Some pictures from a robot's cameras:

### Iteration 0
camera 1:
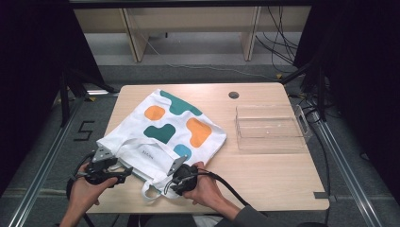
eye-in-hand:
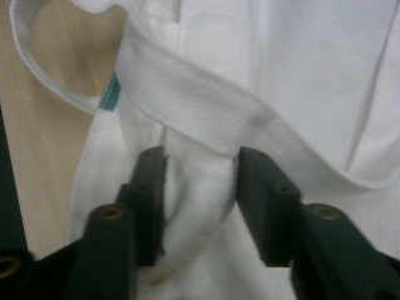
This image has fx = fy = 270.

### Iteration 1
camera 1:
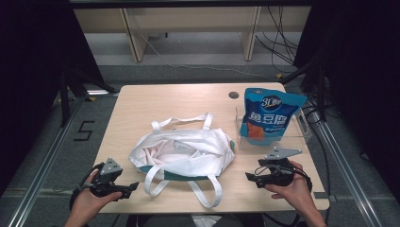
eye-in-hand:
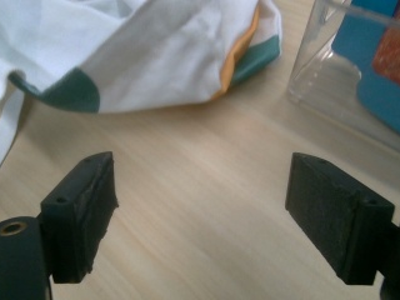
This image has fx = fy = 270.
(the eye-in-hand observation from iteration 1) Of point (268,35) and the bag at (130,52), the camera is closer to the bag at (130,52).
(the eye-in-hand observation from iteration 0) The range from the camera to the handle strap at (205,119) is 9.4 cm.
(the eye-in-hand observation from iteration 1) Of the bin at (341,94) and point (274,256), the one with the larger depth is the bin at (341,94).
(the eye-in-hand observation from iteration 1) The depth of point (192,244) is 15.9 cm.
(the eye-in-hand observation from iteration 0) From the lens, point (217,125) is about 9.5 cm away.
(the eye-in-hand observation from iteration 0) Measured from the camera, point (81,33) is 16.9 cm away.
